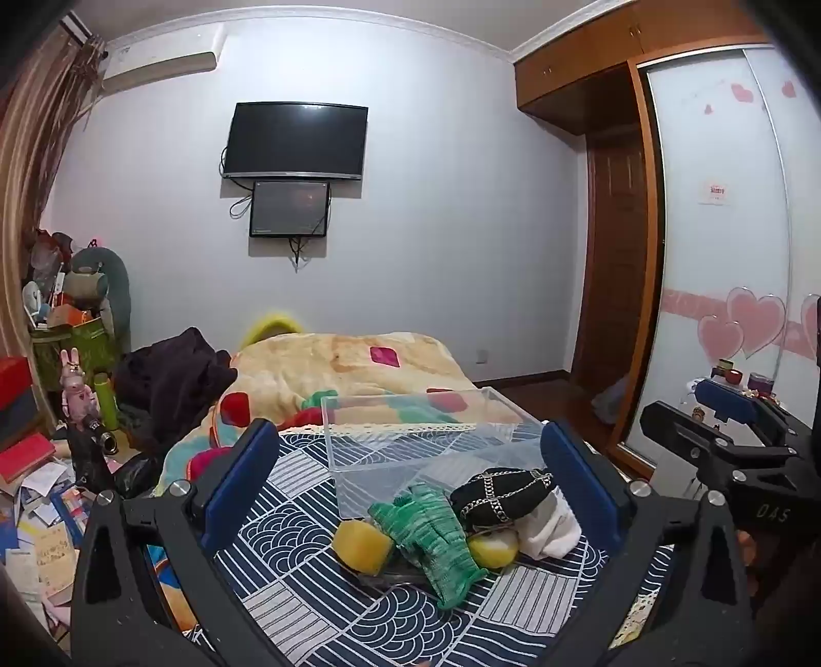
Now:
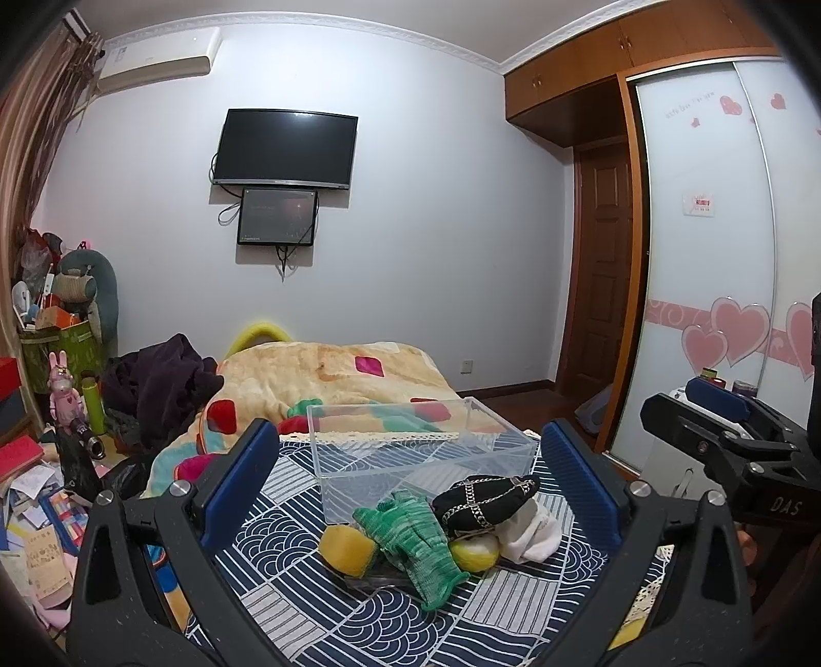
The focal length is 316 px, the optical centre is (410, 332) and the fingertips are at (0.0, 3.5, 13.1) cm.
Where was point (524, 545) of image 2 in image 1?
[544, 540]
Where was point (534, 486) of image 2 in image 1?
[554, 480]
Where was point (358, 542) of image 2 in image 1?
[372, 538]
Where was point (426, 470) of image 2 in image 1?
[444, 462]
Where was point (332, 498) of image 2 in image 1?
[347, 492]
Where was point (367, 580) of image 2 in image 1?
[382, 577]
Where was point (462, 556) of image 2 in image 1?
[480, 552]
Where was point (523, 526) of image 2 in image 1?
[543, 521]
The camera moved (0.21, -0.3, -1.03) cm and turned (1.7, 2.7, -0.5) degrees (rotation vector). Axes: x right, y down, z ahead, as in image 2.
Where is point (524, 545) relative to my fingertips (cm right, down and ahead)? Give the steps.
Same point in image 1: (544, 540)
Lens distortion: too large to triangulate
Estimated depth: about 22.4 cm
Right of the camera: about 10.3 cm
Down from the camera: about 19.2 cm
Offset = (right, down, depth) - fingertips = (10.3, 19.2, 22.4) - (0.0, 3.5, 13.1) = (10.3, 15.7, 9.3) cm
Between the fingers? no
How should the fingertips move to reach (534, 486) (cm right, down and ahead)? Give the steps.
Same point in image 1: (554, 480)
Lens distortion: too large to triangulate
Estimated depth: about 24.3 cm
Right of the camera: about 11.1 cm
Down from the camera: about 13.8 cm
Offset = (right, down, depth) - fingertips = (11.1, 13.8, 24.3) - (0.0, 3.5, 13.1) = (11.1, 10.3, 11.2) cm
Between the fingers? no
